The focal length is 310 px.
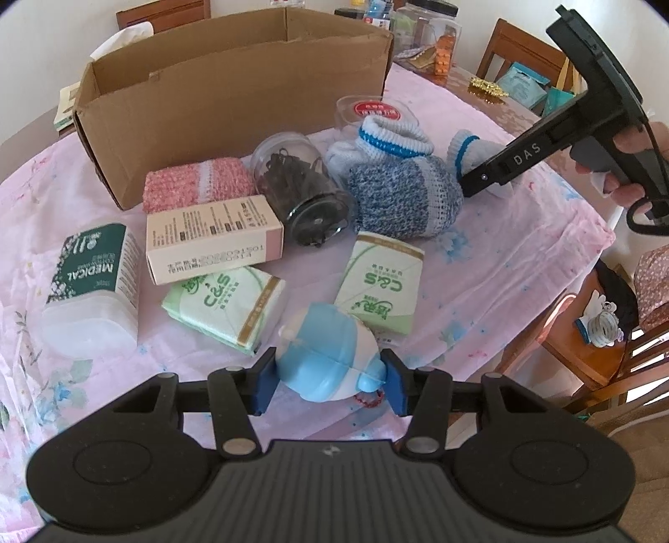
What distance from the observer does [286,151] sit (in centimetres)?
20.3

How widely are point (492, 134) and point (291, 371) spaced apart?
0.382 meters

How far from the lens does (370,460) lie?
5.5 cm

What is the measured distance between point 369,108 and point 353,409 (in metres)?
0.250

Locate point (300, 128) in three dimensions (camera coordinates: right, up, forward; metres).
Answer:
(-0.029, 0.147, 0.273)

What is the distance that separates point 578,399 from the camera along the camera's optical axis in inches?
24.67

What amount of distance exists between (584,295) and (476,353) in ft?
2.463

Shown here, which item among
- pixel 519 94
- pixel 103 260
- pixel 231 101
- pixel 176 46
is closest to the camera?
pixel 103 260

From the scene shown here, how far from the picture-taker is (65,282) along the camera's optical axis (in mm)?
137

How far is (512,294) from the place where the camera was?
20.1cm

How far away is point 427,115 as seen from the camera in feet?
1.096

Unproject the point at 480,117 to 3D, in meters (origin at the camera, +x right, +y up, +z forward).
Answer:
(0.209, 0.230, 0.356)

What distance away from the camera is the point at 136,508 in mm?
35

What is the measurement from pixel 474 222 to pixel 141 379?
0.269 meters

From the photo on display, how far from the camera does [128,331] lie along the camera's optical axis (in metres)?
0.151

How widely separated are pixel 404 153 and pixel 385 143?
0.050 ft

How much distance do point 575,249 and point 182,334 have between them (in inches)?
13.37

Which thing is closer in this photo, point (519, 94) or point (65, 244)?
point (65, 244)

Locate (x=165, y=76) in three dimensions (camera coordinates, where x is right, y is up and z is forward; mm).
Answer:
(-113, 140, 157)

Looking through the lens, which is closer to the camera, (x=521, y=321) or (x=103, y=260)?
(x=103, y=260)

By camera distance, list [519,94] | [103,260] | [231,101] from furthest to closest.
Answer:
1. [519,94]
2. [231,101]
3. [103,260]

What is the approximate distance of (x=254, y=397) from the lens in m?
0.101

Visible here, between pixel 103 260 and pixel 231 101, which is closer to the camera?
pixel 103 260
